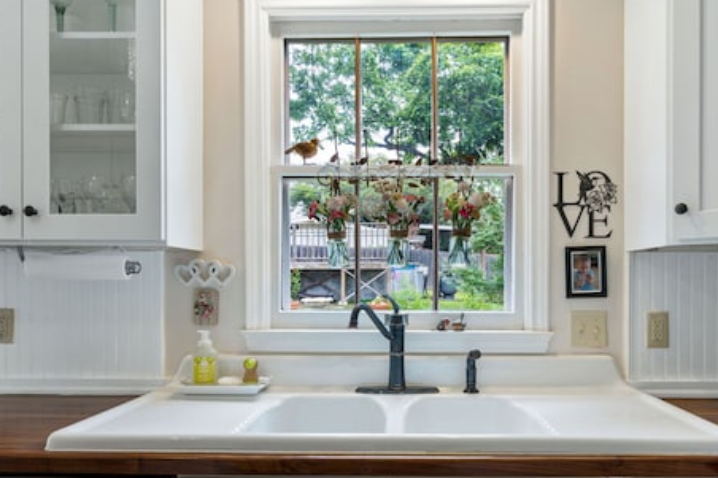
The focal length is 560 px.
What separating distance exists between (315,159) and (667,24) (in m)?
1.11

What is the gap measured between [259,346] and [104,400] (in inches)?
19.1

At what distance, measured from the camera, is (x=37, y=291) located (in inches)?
72.3

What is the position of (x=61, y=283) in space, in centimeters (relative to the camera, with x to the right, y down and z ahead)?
(-96, 15, 183)

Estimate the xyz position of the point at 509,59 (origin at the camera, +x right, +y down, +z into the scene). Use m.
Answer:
(0.52, -0.61, 1.93)

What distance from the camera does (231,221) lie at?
1863mm

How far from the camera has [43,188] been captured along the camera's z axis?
1.55m

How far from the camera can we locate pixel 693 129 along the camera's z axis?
1392mm

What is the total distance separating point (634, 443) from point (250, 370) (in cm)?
109

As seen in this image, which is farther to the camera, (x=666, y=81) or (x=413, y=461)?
(x=666, y=81)

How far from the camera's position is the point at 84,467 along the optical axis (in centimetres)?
118

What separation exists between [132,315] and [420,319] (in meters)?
0.93

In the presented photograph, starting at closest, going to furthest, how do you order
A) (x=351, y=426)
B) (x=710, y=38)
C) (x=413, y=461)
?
(x=413, y=461), (x=710, y=38), (x=351, y=426)

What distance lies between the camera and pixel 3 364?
1.83 metres

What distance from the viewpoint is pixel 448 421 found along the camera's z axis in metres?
1.60

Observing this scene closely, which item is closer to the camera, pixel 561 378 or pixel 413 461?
pixel 413 461

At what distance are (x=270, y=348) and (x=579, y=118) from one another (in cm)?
125

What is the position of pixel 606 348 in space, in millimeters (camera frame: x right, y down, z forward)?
(800, 355, 1743)

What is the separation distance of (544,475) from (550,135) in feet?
3.57

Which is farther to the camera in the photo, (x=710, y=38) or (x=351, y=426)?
(x=351, y=426)

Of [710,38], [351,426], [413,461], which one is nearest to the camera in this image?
[413,461]

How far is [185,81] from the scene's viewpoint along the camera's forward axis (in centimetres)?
172

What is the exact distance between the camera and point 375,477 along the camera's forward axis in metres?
1.16
